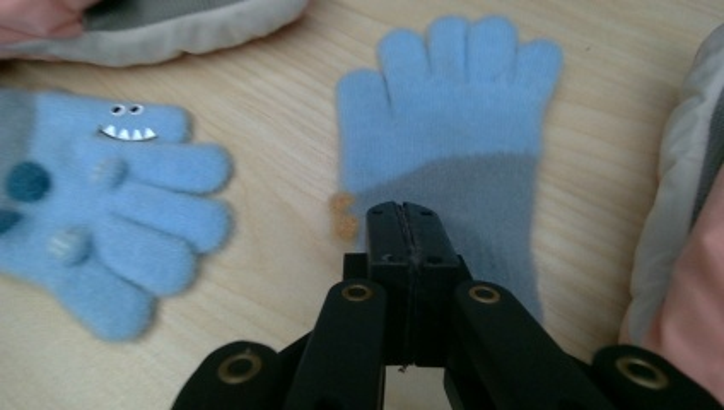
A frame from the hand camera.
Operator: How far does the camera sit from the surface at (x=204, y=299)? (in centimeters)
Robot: roughly 13 centimeters
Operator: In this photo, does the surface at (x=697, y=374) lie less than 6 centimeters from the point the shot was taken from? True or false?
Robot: false
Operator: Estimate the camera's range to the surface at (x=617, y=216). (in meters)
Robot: roughly 0.14 meters
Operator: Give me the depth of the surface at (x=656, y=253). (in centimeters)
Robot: roughly 11 centimeters
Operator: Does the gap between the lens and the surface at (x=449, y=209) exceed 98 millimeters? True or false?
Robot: true
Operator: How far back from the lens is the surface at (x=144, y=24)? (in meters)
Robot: roughly 0.15 meters
